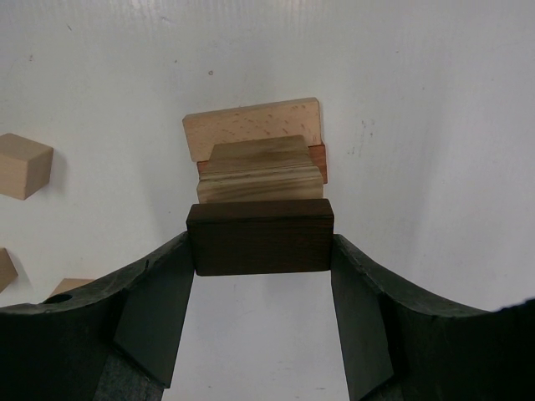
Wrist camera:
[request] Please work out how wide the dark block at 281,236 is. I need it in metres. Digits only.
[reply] 0.032
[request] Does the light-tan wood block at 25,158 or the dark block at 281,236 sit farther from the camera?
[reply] light-tan wood block
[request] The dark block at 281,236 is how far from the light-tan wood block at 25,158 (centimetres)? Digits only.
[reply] 18.2
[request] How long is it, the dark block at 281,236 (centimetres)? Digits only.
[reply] 5.9
